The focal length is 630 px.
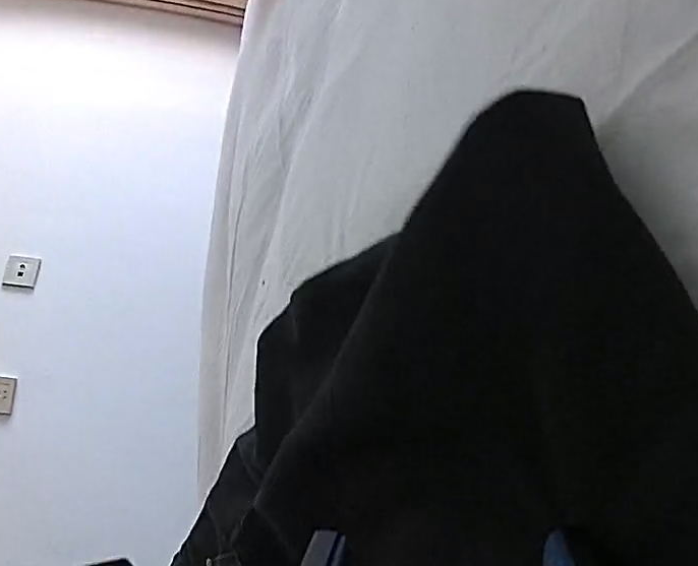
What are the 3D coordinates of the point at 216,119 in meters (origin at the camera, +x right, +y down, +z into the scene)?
(-0.439, -0.539, 1.971)

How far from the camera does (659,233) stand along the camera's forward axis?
12.1 centimetres

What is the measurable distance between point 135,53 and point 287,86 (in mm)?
1763

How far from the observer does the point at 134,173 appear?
5.651 ft

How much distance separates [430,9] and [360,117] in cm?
7.8

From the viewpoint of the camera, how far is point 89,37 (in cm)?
201.4

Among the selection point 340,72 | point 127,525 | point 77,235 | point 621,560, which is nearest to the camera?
point 621,560

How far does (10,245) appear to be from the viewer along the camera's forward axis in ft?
4.81

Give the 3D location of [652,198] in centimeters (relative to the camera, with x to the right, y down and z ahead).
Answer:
(6.5, -2.0, 12.5)

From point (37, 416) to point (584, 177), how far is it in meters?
1.39

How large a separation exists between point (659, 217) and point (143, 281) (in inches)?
60.21

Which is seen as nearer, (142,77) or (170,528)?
(170,528)

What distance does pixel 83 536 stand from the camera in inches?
45.23

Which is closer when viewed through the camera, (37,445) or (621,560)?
(621,560)

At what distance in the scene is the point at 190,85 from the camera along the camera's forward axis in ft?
6.65

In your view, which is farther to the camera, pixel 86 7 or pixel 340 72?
pixel 86 7

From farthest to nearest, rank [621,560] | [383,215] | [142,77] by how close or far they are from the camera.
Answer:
[142,77]
[383,215]
[621,560]

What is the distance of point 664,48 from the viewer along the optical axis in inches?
5.01

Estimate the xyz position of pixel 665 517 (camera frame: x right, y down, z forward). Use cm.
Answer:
(5.4, 4.0, 9.2)

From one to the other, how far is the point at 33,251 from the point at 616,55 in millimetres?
1602

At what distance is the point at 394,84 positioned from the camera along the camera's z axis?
0.995 ft

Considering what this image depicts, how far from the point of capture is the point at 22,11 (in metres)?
2.00

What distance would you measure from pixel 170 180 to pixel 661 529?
1.79m
